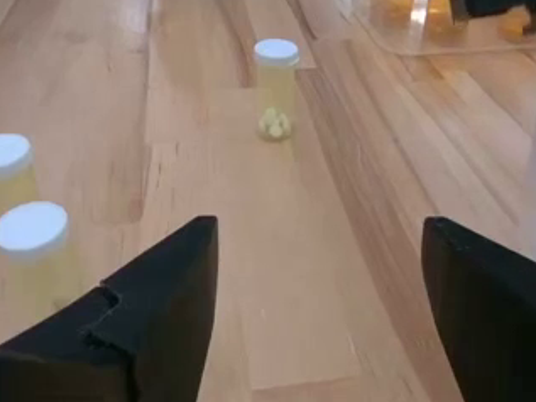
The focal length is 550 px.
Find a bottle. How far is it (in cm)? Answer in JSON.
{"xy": [276, 49], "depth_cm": 33.6}
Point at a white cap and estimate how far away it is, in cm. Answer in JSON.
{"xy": [32, 225], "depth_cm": 20.5}
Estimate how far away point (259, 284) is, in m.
0.26
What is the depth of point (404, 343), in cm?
23.9
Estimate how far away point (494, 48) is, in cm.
48.6
